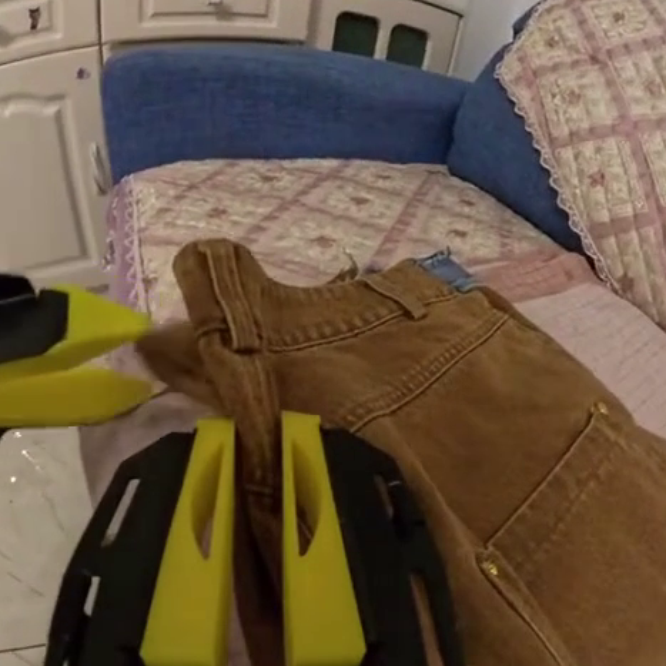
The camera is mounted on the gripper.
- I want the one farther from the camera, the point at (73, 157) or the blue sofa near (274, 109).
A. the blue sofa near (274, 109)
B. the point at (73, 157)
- B.
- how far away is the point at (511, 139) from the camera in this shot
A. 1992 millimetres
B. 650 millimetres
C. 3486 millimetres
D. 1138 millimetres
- D.
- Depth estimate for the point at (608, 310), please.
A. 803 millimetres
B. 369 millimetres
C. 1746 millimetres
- A.
